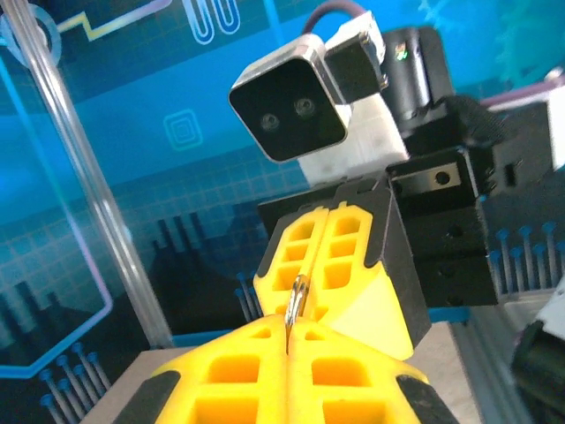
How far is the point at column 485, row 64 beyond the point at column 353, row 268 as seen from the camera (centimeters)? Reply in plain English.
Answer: The gap is 44.2 centimeters.
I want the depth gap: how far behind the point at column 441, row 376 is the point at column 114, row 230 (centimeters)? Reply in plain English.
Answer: Close to 28.1 centimeters.
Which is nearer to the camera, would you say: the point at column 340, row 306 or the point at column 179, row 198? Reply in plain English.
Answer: The nearer one is the point at column 340, row 306.
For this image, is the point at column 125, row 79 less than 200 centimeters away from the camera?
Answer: yep
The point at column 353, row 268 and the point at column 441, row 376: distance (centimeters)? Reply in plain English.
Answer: It comes to 52.5 centimeters.
